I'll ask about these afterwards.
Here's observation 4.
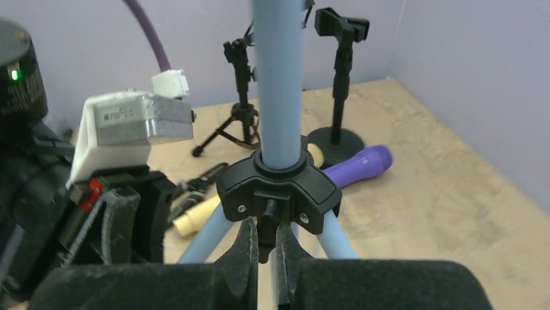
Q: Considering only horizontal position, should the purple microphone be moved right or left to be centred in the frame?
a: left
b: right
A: a
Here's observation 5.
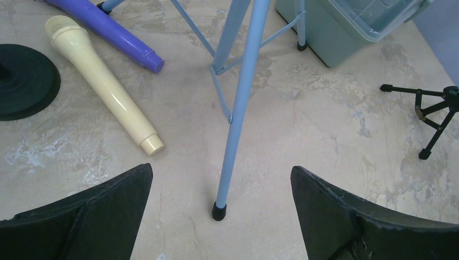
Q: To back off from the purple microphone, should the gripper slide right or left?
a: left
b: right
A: b
